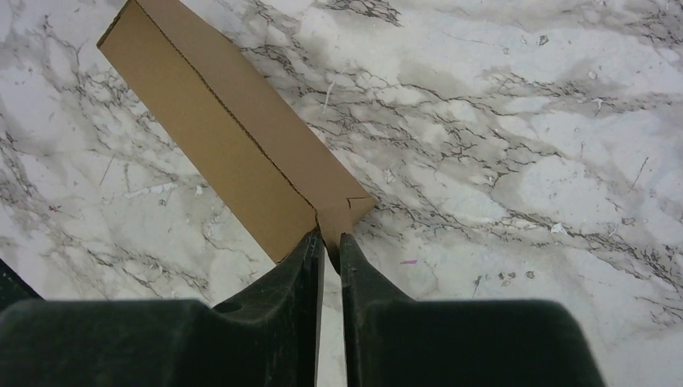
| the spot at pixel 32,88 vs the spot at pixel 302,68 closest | spot at pixel 302,68 |
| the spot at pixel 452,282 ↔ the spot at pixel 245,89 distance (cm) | 19.5 |
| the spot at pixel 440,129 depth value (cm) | 25.8 |
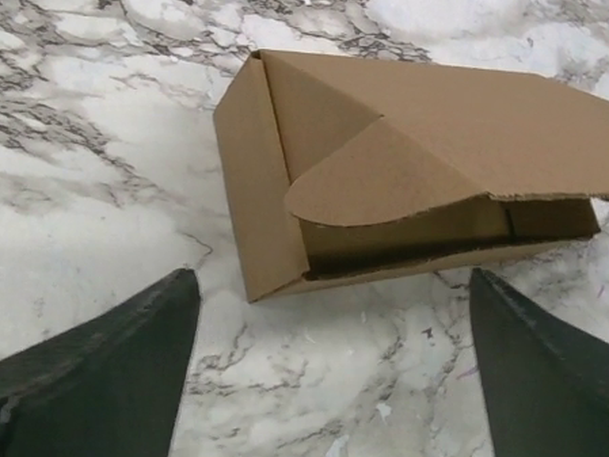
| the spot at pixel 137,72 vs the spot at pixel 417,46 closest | spot at pixel 137,72 |
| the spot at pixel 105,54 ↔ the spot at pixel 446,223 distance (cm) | 18.8 |
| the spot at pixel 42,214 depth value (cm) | 23.4 |
